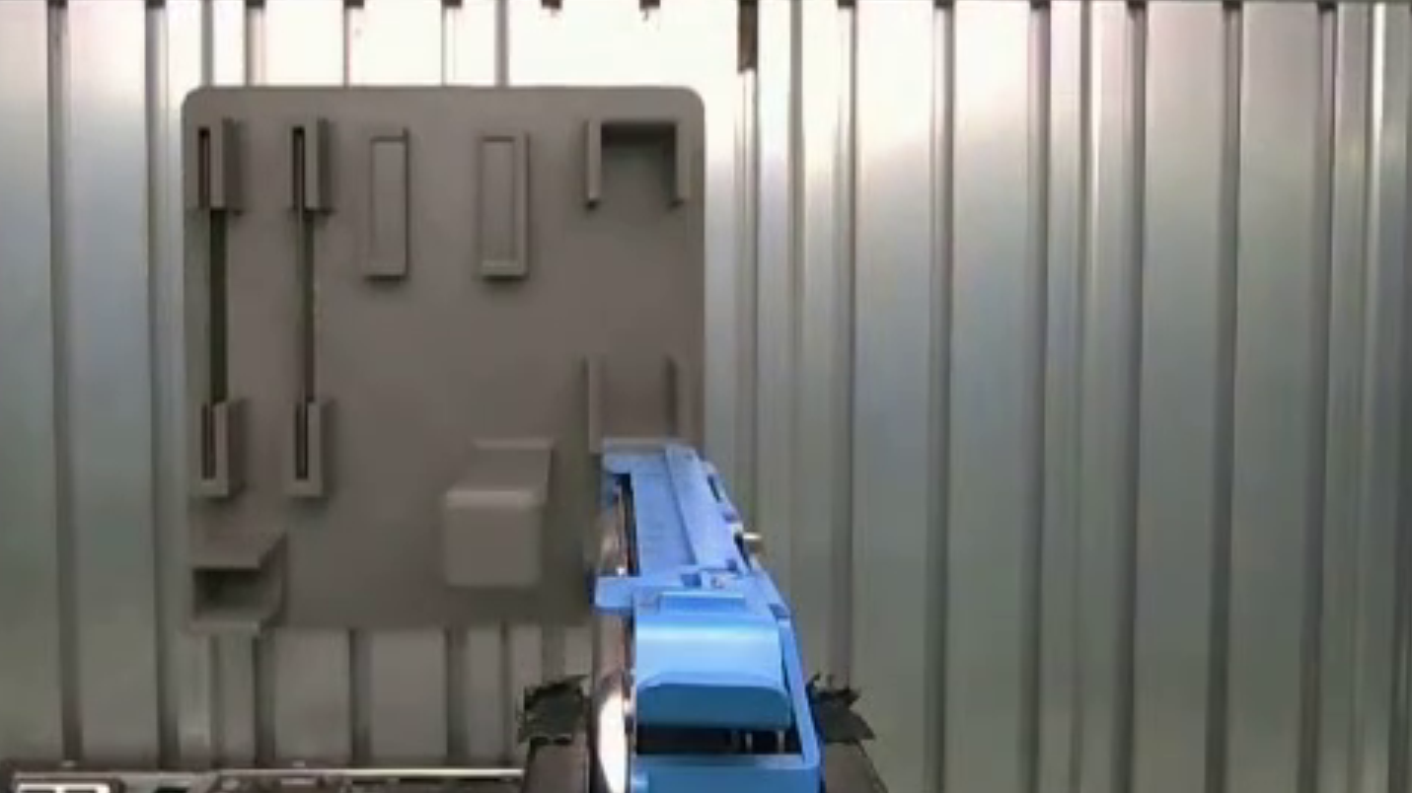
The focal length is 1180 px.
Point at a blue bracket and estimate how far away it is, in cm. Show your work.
Location: (726, 758)
Opposite edges: (634, 729), (808, 712)
Span in the image = √((808 - 634)² + (729 - 712)²) = 175 px
Real span ≈ 2.0 cm
Depth = focal length · real span / span in the image = 1180 · 2.0 / 175 = 13.5 cm
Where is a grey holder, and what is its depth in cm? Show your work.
Location: (445, 282)
Opposite edges: (444, 90), (444, 625)
Span in the image = 625 - 90 = 535 px
Real span ≈ 21.5 cm
Depth = focal length · real span / span in the image = 1180 · 21.5 / 535 = 47.4 cm
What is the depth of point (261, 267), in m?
0.46
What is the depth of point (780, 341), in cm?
47.8
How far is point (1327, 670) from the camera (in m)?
0.48
